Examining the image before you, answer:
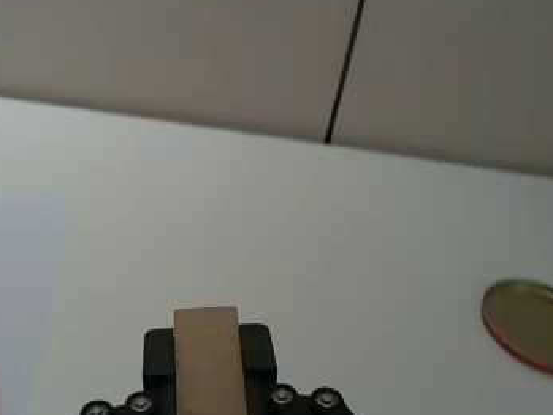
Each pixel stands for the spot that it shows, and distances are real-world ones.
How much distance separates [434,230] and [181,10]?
24.0cm

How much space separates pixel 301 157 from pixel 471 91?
0.145 metres

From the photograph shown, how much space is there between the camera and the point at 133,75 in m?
0.481

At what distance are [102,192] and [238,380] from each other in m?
0.263

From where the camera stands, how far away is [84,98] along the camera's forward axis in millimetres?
488

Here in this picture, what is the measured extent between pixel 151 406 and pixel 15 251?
0.228 metres

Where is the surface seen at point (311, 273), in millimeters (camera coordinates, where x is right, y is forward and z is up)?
(20, 377, -39)

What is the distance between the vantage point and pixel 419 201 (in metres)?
0.453

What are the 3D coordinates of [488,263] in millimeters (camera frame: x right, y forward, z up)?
(134, 418, -35)

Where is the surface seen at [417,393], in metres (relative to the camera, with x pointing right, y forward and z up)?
(0.071, 0.332, -0.095)

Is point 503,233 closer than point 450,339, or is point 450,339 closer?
point 450,339

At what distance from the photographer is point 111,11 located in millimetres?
453

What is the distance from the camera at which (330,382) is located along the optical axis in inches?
12.73

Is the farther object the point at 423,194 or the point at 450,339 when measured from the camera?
the point at 423,194

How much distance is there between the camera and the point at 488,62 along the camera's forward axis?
489 mm

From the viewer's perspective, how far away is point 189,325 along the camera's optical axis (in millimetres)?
161

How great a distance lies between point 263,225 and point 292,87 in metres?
0.142

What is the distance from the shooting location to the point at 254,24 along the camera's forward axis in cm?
46.4

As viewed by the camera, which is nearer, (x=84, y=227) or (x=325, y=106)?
(x=84, y=227)

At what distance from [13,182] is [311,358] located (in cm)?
21.1

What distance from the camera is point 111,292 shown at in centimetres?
33.2
